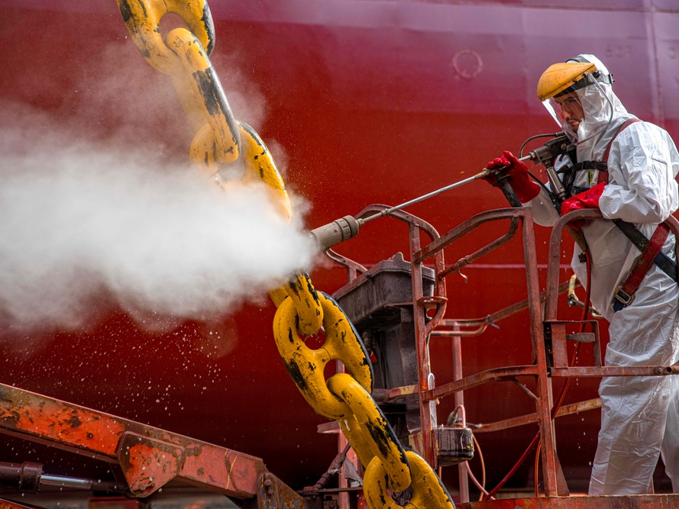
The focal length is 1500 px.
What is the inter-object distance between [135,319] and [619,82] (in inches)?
146

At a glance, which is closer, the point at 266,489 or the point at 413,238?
the point at 266,489

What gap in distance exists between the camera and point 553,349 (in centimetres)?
528

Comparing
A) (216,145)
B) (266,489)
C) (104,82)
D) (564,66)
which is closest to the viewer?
(216,145)

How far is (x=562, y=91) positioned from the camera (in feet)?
21.9

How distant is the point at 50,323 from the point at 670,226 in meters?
3.93

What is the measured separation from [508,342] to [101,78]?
306cm

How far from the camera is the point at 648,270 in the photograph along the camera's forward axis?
611cm

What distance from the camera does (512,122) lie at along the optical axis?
982 cm

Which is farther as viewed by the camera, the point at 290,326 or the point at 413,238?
the point at 413,238

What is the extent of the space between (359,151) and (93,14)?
1.84m

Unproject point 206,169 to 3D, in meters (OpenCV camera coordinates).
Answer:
(-0.26, -0.17, 2.91)

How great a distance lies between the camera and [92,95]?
28.7 ft

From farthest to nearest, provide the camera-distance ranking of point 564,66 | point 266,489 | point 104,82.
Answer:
point 104,82, point 564,66, point 266,489

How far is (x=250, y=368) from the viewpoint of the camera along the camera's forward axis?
906 cm

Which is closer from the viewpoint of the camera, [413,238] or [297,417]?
[413,238]

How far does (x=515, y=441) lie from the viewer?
10.2 meters

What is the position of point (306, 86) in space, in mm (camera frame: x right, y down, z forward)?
(-204, -1045, 9352)

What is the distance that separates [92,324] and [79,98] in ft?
4.26

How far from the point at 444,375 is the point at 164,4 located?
6.70 metres

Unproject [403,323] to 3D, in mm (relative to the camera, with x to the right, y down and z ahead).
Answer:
(285, 305, 6671)

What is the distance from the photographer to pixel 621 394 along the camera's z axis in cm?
601

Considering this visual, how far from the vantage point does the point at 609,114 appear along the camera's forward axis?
6.63 metres
